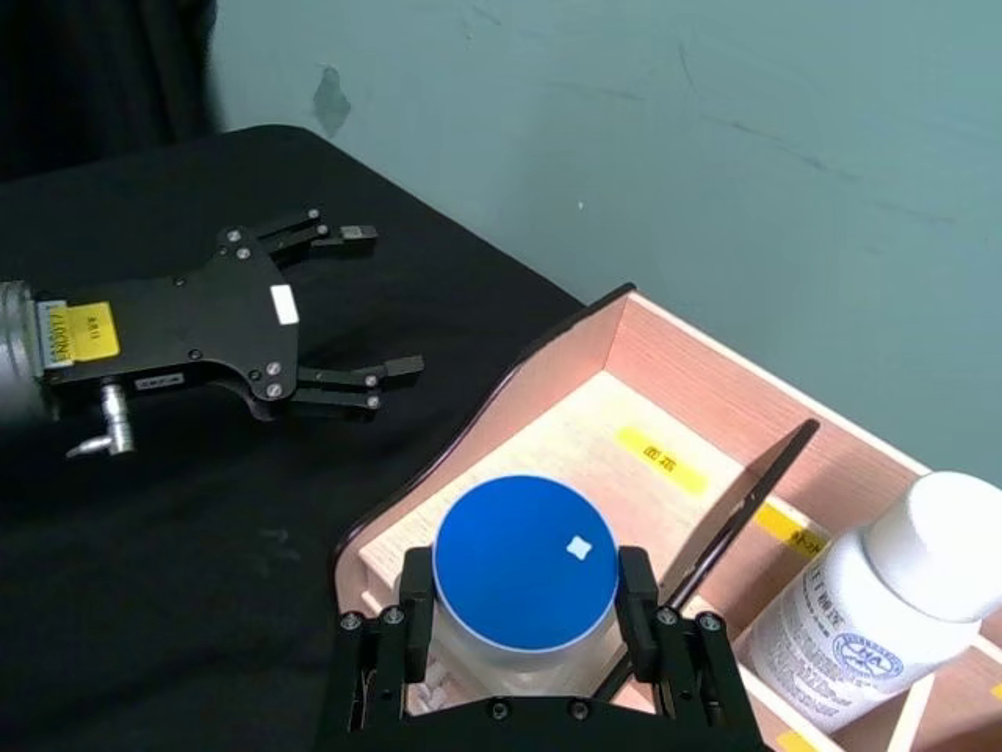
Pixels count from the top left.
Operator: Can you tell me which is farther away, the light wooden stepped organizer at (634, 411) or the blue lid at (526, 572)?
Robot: light wooden stepped organizer
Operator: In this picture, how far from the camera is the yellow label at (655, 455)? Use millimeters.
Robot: 309
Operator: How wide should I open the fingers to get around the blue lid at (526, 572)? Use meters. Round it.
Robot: 0.05
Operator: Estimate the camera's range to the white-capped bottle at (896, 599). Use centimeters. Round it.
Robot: 17
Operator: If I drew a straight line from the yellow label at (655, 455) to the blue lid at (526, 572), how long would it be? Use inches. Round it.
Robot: 7
